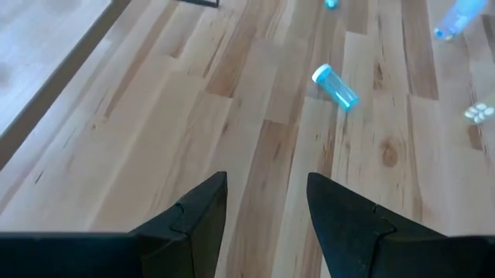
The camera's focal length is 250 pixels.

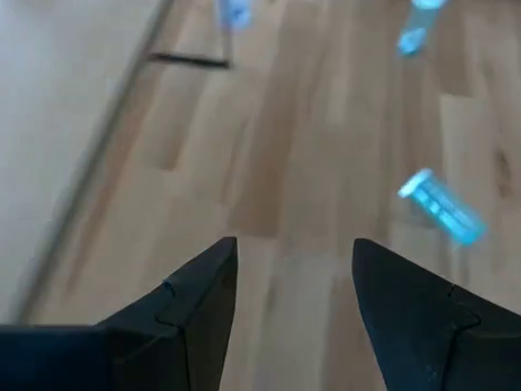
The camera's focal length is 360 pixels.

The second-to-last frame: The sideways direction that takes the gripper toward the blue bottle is right.
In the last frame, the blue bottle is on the right.
